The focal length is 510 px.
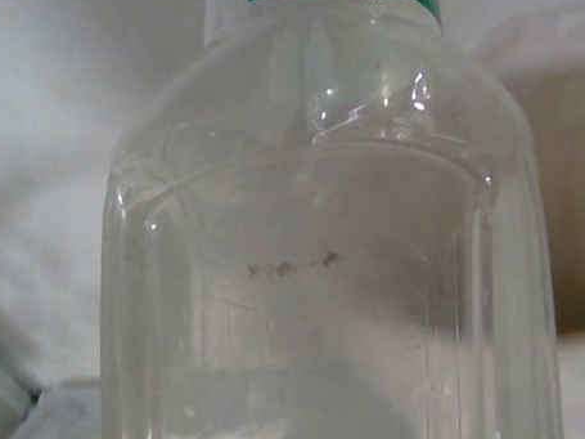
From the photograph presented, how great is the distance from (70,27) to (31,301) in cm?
42.9

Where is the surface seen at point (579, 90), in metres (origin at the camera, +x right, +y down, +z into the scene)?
(0.204, -0.092, 0.349)

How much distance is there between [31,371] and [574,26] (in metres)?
0.902

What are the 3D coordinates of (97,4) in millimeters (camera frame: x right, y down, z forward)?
(-155, -171, 431)

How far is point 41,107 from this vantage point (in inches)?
20.19

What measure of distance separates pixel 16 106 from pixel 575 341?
1.741ft

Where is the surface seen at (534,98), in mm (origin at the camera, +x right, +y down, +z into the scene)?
(179, -89, 365)

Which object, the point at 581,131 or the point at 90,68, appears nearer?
the point at 581,131

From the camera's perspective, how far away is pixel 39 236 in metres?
0.635

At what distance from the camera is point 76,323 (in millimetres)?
729

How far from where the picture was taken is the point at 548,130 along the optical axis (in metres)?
0.372

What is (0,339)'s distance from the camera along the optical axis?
2.701 ft

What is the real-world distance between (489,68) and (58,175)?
0.442 m

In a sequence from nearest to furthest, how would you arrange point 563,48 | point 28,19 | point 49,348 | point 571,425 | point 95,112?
point 571,425 < point 563,48 < point 28,19 < point 95,112 < point 49,348

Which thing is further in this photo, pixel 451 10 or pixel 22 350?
pixel 22 350

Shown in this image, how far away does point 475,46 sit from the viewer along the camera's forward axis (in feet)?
1.196

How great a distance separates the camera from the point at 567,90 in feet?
1.159

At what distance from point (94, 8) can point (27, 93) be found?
12.8cm

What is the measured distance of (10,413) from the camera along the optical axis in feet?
2.829

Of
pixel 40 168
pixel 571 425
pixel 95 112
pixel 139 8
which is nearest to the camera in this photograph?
pixel 571 425

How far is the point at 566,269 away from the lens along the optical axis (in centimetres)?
42.1

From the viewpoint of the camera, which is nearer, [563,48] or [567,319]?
[563,48]
